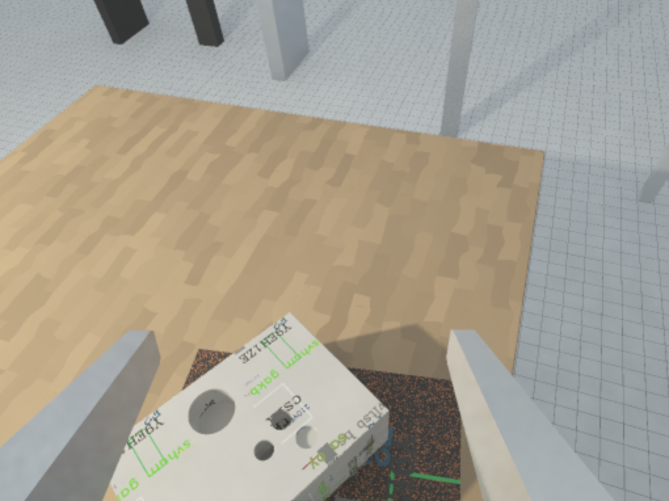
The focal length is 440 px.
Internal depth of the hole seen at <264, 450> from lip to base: 1.2 inches
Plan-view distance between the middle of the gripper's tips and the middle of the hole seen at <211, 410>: 6.2 inches
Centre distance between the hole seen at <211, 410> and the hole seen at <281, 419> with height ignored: 2.6 inches
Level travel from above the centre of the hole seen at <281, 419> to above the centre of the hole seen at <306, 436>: 1.1 inches
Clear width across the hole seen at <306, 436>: 0.8 inches
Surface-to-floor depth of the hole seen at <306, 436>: 0.2 inches
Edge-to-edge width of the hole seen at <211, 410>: 1.7 inches
